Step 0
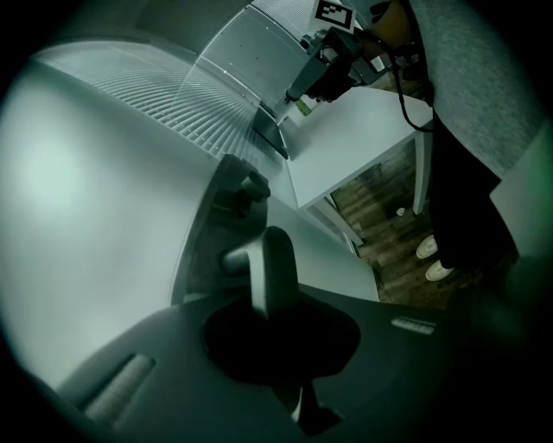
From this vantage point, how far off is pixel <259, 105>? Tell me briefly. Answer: Pixel <259, 105> sits about 108.4 centimetres away.
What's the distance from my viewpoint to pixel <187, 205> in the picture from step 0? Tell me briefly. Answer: 17.9 centimetres or so.
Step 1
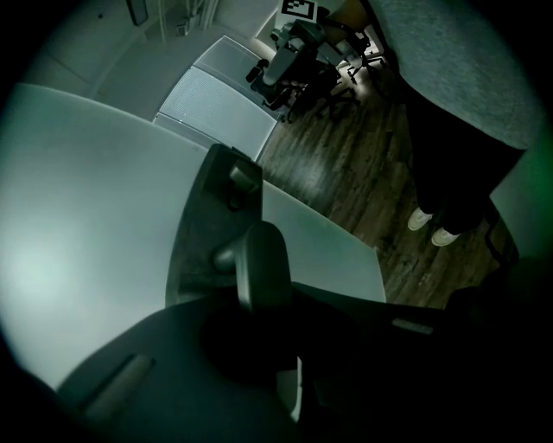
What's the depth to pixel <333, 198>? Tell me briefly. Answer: Around 108.2 centimetres.
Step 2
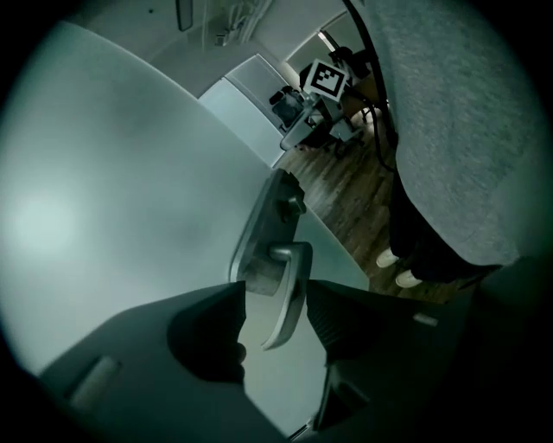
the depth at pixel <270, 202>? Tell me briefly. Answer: That's 17.0 centimetres.
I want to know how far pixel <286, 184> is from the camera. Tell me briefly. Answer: Its depth is about 19.5 centimetres.
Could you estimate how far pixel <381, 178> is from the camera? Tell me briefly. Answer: Its depth is about 102.0 centimetres.
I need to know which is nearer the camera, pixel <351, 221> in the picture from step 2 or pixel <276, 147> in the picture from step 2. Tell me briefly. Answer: The nearer one is pixel <351, 221> in the picture from step 2.
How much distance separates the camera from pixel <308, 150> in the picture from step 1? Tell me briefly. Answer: Somewhere near 151.8 centimetres.
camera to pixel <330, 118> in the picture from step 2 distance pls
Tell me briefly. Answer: Looks like 20.5 centimetres.
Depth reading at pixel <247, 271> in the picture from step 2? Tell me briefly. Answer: About 13.9 centimetres from the camera.
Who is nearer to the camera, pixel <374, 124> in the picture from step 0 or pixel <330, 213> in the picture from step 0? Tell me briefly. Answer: Pixel <374, 124> in the picture from step 0 is nearer the lens.
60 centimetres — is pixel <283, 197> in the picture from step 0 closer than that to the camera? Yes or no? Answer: Yes
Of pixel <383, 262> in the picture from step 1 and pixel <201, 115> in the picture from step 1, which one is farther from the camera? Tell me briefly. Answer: Pixel <201, 115> in the picture from step 1, by depth.
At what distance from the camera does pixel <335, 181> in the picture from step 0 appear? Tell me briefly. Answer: 37.3 centimetres from the camera.
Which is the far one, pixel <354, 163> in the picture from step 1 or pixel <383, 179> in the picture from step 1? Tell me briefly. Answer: That's pixel <354, 163> in the picture from step 1.
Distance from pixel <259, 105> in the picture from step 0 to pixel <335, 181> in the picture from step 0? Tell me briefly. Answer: Roughly 132.0 centimetres in a straight line.
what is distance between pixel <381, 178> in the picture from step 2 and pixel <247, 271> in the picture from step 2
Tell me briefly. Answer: The distance is about 143.0 centimetres.
